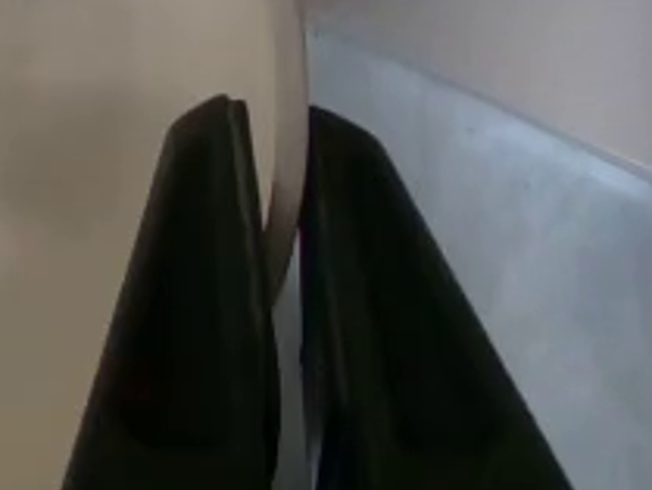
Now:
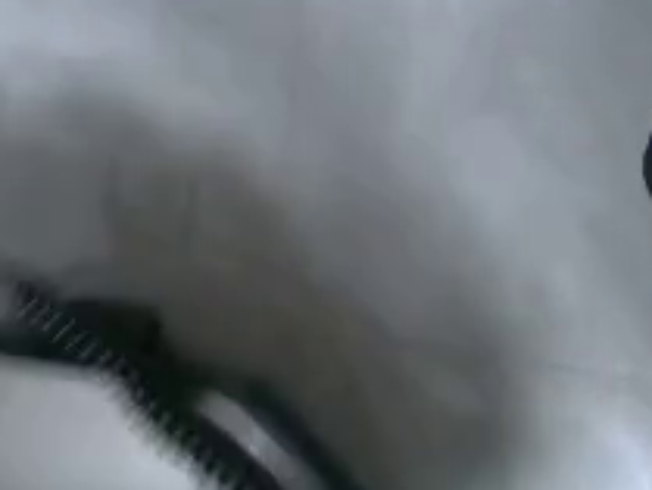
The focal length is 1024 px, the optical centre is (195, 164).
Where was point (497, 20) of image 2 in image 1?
[614, 247]
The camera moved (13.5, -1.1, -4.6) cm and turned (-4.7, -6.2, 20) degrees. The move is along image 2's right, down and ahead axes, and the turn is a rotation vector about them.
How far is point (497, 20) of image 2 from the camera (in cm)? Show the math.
Same point in image 1: (614, 247)
Lens distortion: small
Without the rotation = (614, 247) rotated by (4.7, 6.2, -20) degrees = (738, -10)
Shift in x = 738 − 497 = 241 px
Pixels from centre = 738 − 195 = 543 px
Depth = (focal length × move right − pixels from centre × move ahead) / shift = (1024 × 13.5 − 543 × (-4.6)) / 241 = (13824 − (-2497.8)) / 241 = 16321.8 / 241 = 67.7 cm
